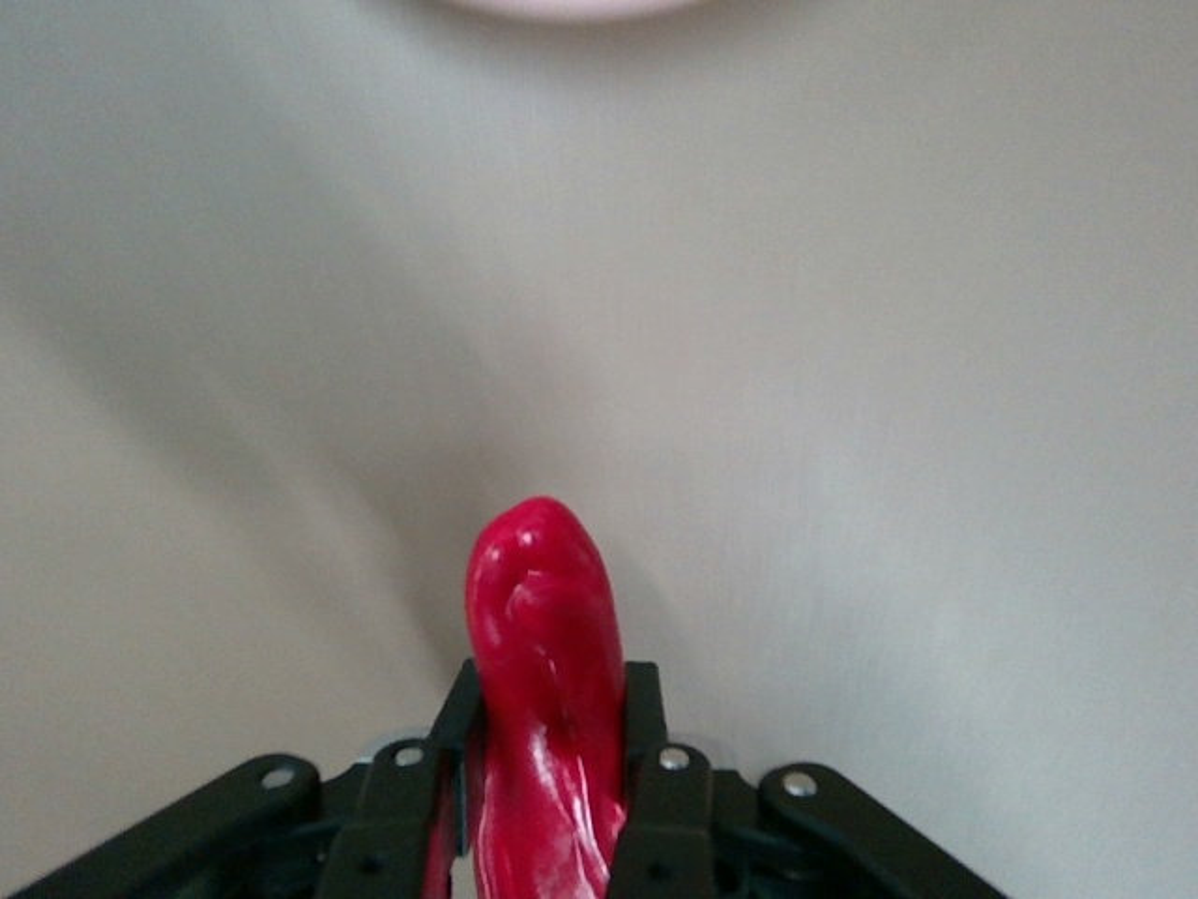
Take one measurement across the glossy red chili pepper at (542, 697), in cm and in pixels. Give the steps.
Physical size ≈ 2.6 cm
Edges: (486, 700), (624, 695)
Apparent size = √((624 − 486)² + (700 − 695)²) = 138 px
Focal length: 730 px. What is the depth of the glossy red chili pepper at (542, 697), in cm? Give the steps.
Depth = focal length × physical size / apparent size = 730 × 2.6 / 138 = 13.8 cm
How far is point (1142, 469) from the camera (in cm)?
21.9
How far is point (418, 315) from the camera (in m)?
0.204
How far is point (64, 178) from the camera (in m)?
0.194
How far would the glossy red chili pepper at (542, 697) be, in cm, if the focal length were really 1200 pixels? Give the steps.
Depth = focal length × physical size / apparent size = 1200 × 2.6 / 138 = 22.6 cm
